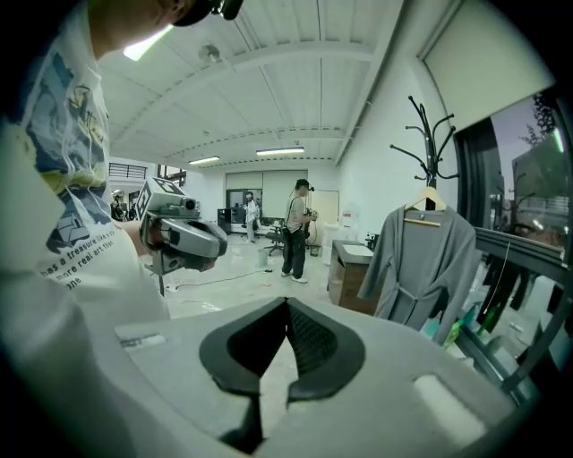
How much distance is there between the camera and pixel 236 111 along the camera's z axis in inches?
74.59

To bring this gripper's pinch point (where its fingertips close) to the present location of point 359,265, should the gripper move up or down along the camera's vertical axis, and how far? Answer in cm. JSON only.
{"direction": "down", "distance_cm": 23.6}

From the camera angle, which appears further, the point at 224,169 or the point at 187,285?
the point at 224,169

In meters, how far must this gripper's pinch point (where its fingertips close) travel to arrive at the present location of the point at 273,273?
2.365

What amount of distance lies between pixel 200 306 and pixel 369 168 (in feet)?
9.596

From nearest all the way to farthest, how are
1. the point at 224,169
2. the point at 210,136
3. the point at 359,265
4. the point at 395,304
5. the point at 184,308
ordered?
the point at 395,304
the point at 359,265
the point at 184,308
the point at 210,136
the point at 224,169

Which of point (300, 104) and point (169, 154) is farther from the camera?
point (169, 154)

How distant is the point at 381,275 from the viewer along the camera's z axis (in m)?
0.635

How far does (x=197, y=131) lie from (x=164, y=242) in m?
3.683

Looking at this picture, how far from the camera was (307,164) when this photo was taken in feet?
13.983

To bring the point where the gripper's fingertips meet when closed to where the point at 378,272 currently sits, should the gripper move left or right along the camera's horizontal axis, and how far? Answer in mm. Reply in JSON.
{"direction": "right", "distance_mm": 512}

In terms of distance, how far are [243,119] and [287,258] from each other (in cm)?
277.4

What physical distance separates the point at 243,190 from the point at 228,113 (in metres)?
3.006

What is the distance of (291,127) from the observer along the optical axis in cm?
253.7

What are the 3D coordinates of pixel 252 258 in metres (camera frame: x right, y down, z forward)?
(-0.798, 0.669, 2.911)

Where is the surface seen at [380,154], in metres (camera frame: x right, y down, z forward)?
(1.148, -0.923, 1.354)

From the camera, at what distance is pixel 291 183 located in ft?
14.884

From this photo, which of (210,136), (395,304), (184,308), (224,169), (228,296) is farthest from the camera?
(224,169)

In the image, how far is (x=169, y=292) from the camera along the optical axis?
1.392 metres

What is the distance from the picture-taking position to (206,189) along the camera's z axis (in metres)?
4.889

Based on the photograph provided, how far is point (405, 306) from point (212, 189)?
5968mm

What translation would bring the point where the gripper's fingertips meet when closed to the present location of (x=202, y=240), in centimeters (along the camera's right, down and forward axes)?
(-9.8, -3.9, 4.3)

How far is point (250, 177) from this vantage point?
15.411ft

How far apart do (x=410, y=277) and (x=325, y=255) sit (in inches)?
92.92

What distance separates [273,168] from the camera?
4474 millimetres

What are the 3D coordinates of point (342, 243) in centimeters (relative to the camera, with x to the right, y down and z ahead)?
(66.7, 18.2, 158.6)

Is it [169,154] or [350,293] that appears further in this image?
[169,154]
